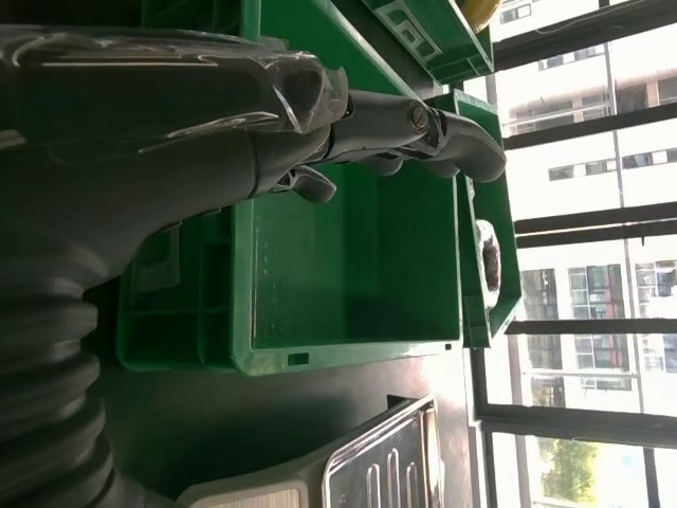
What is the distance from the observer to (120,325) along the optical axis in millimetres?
295

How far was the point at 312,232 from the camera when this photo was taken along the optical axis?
508 mm

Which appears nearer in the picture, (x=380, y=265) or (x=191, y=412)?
(x=191, y=412)

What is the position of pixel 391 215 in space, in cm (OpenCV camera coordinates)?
(7.3, -5.2, 61.2)

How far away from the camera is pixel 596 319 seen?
211.9 centimetres

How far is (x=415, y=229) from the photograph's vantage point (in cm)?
59.4

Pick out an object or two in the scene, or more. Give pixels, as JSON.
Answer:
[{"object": "ribbed grey cover", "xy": [3, 382]}]

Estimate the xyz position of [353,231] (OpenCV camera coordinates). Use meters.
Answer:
(0.020, -0.029, 0.581)

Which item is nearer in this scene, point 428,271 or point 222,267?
point 222,267

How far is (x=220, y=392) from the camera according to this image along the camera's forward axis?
0.377 m

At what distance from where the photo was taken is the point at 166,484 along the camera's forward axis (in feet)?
1.062

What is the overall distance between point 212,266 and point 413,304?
35.8 cm

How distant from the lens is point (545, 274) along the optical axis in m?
2.278

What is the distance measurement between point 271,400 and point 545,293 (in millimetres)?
2157

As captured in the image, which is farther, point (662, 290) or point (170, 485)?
point (662, 290)

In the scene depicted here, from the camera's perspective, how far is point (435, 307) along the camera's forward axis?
55.9 centimetres

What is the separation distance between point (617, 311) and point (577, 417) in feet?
1.760
